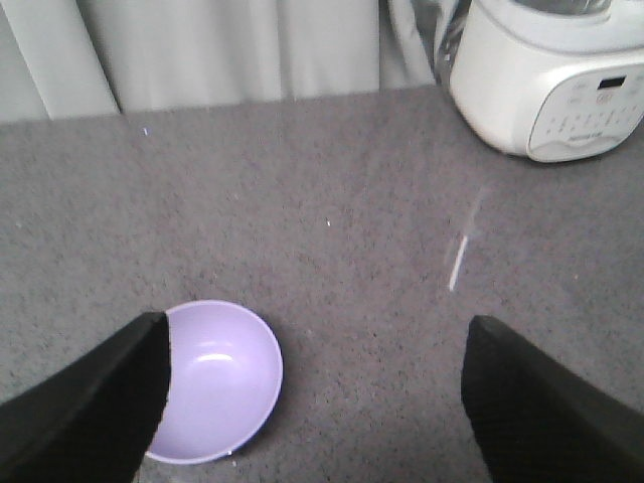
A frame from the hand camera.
### What's the approach distance from the fingertips to the bowl?
a: 0.29 meters b: 0.14 meters c: 0.62 meters
a

### Give the lateral move that would center the gripper on the bowl.
a: right 0.09 meters b: left 0.09 meters
b

